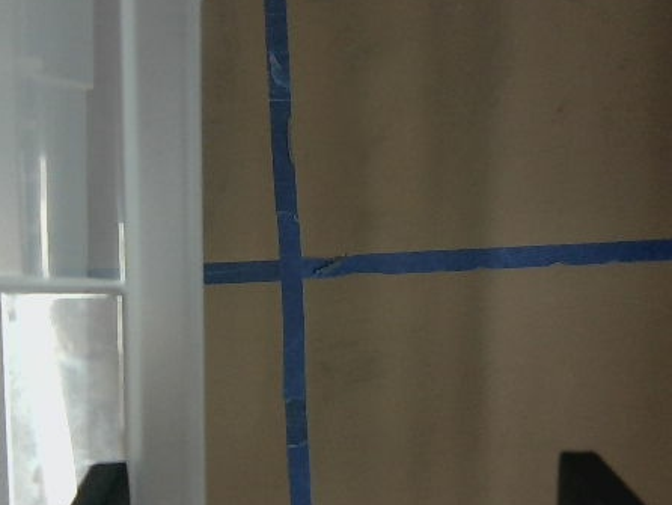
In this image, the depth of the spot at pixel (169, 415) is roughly 5.5 in.
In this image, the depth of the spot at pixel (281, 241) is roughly 12.6 in.
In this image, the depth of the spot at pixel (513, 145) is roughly 12.6 in.
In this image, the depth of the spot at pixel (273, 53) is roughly 12.0 in.
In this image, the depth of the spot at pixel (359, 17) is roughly 12.0 in.
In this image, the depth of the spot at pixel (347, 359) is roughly 13.1 in.
